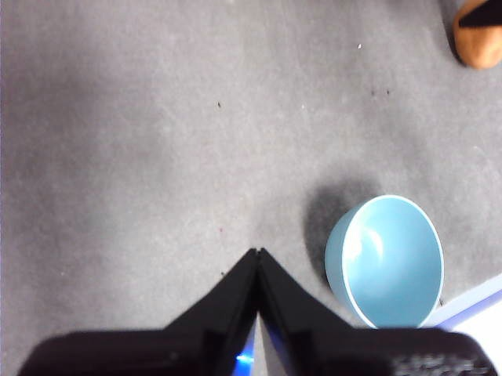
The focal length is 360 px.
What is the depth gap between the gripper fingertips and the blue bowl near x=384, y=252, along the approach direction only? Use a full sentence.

Depth-wise, along the approach, the blue bowl near x=384, y=252 lies in front of the fingers by 21.9 cm.

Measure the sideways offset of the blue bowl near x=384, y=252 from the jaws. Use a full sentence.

Lining my fingers up with the blue bowl near x=384, y=252 takes a sideways move of 13.1 cm right.

